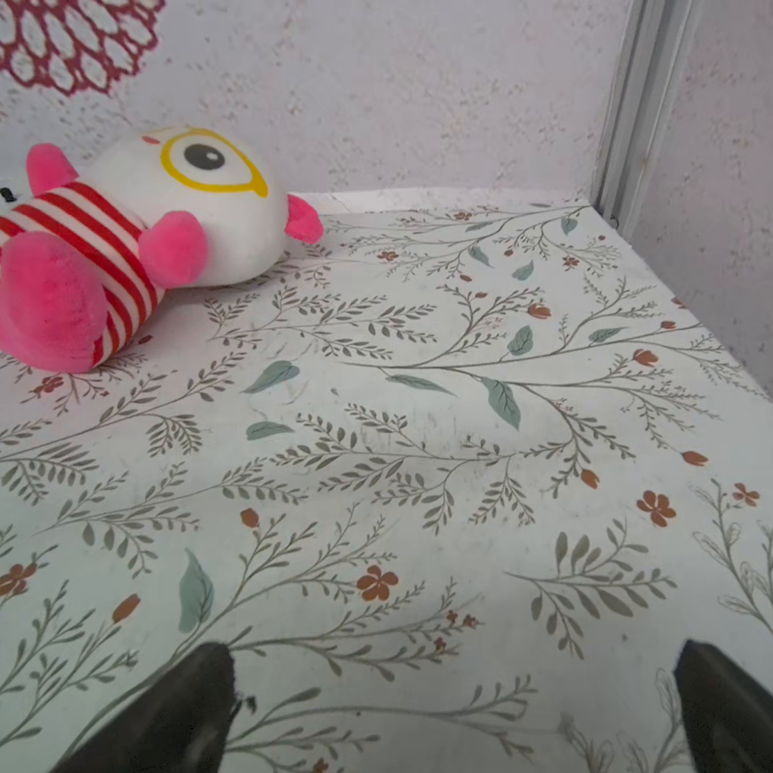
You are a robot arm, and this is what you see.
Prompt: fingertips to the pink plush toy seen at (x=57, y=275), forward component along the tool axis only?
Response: Ignoring sideways offset, the pink plush toy seen at (x=57, y=275) is ahead of the fingertips along the gripper's pointing direction by 0.155 meters.

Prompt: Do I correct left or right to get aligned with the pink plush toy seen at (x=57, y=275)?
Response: To reach the pink plush toy seen at (x=57, y=275), the hand has to go left.

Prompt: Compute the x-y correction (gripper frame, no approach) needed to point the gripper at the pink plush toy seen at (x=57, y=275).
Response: To line the gripper up with the pink plush toy seen at (x=57, y=275) in its own frame, it should move 0.188 meters left and 0.043 meters up.

